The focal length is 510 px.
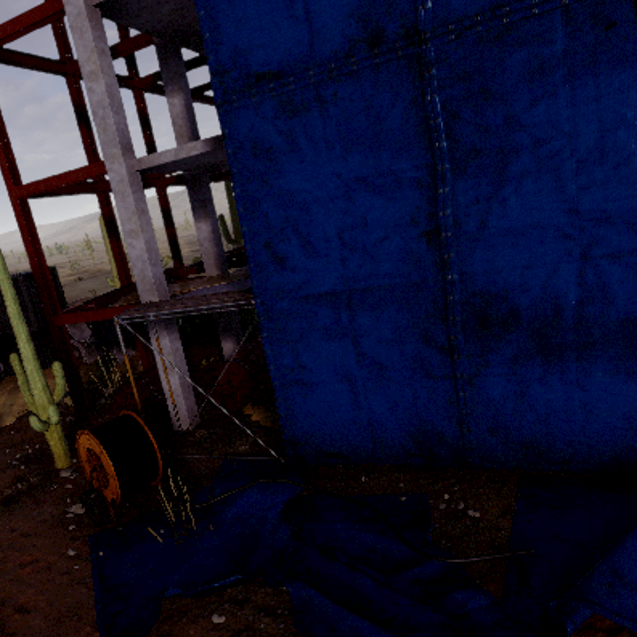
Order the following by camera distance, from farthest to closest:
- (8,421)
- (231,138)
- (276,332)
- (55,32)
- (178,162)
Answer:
(8,421)
(55,32)
(178,162)
(276,332)
(231,138)

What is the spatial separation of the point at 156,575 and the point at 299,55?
975 cm

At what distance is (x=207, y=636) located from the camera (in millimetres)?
7321

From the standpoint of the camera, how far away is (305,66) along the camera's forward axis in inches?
380

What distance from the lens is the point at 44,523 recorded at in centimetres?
1084

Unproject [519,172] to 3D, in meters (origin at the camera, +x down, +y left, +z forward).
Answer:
(-2.40, -3.25, 9.26)

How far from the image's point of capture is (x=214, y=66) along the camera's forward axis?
33.0 ft

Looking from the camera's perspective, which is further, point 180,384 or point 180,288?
point 180,288

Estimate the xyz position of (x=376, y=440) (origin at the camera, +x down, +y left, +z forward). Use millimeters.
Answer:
(2661, -1184, 11293)

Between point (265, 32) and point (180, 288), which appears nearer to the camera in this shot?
point (265, 32)

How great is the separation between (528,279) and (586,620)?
5.28m

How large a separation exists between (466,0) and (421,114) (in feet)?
5.61

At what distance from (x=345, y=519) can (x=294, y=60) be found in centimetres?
853

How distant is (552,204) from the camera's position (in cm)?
926

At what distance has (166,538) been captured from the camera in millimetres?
9739

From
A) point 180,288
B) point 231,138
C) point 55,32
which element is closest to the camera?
point 231,138

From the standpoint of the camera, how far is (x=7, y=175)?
46.9 feet

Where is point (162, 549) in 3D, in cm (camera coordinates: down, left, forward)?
(447, 302, 939)

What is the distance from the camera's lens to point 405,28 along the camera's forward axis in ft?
29.9

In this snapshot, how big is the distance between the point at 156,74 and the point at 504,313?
17.6 metres

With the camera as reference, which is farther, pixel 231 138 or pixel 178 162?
pixel 178 162

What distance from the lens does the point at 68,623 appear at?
7.82 meters

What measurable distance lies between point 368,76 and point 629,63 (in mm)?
3838
